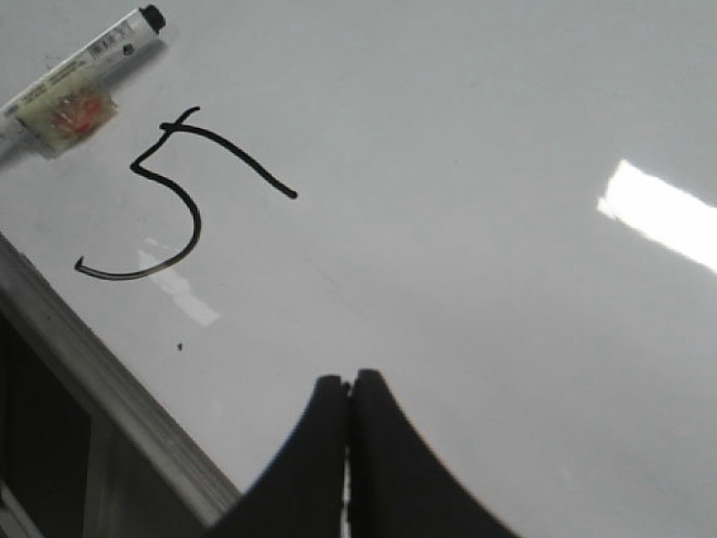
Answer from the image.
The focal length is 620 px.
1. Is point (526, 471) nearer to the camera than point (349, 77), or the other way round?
Point (526, 471).
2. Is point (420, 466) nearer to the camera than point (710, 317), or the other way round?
Point (420, 466).
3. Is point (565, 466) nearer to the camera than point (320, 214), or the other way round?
Point (565, 466).
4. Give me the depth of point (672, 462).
230 millimeters.
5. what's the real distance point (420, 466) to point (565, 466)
177 millimeters.
